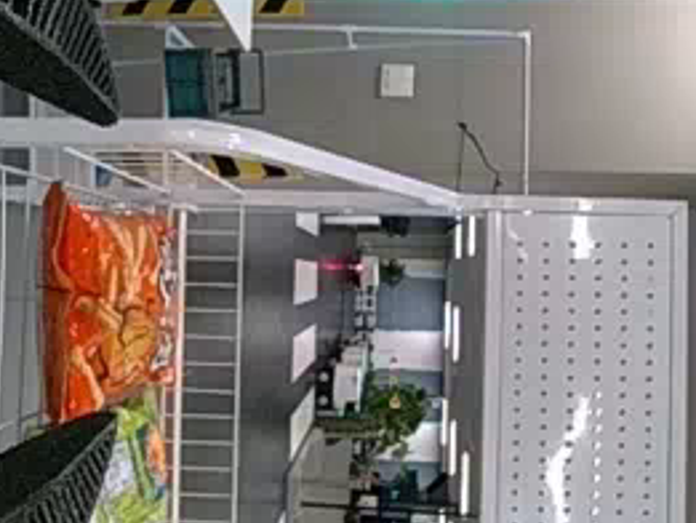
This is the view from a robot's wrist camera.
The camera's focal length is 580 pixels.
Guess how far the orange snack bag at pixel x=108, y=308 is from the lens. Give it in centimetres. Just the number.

38.5

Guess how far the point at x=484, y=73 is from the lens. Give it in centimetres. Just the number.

217.4

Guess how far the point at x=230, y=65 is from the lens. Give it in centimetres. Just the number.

191.0

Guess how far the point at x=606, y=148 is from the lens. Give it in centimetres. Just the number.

213.0

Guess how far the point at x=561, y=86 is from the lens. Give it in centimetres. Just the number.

215.2

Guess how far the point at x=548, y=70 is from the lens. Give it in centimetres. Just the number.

215.8

